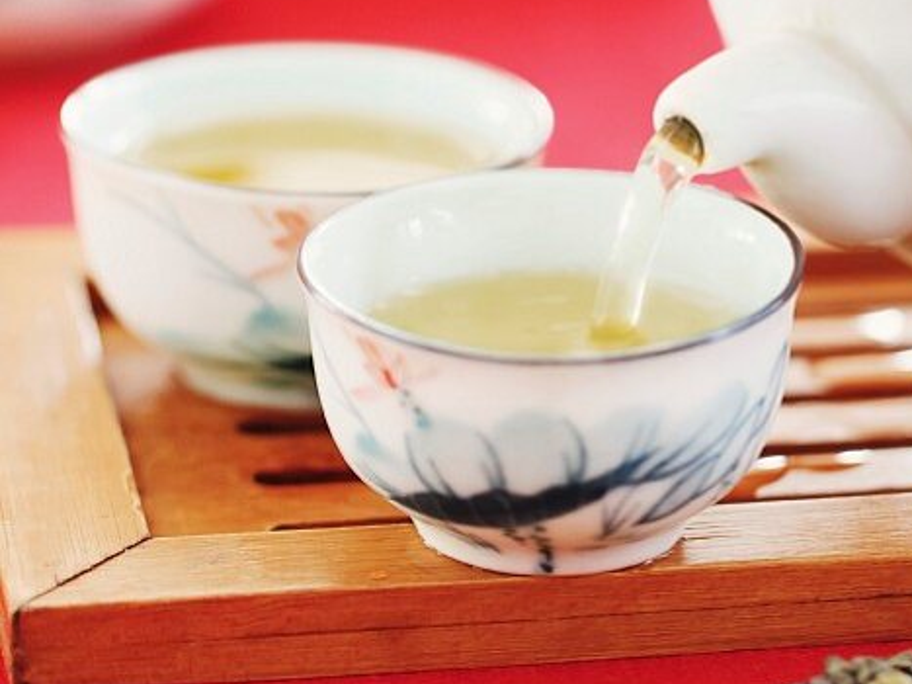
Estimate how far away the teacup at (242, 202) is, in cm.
70.1
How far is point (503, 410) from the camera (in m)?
0.65
